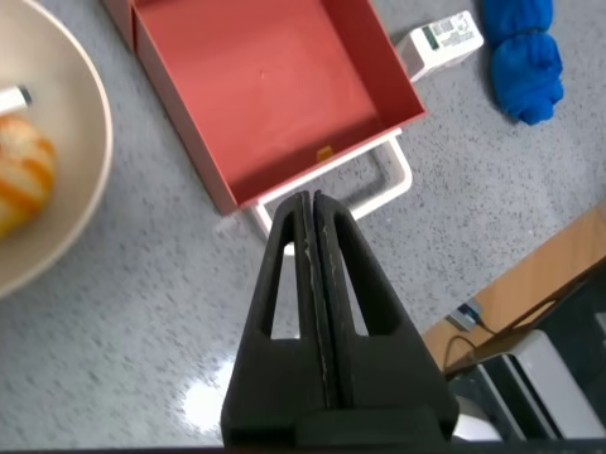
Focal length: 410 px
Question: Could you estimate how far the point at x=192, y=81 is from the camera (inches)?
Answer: 13.5 inches

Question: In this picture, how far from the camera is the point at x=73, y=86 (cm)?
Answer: 25.5 centimetres

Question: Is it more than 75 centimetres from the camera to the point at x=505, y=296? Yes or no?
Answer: Yes

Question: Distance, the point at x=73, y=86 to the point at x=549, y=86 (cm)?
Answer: 45.4 centimetres

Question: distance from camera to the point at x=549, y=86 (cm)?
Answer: 44.4 centimetres

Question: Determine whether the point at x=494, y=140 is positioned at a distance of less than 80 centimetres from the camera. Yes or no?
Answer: Yes

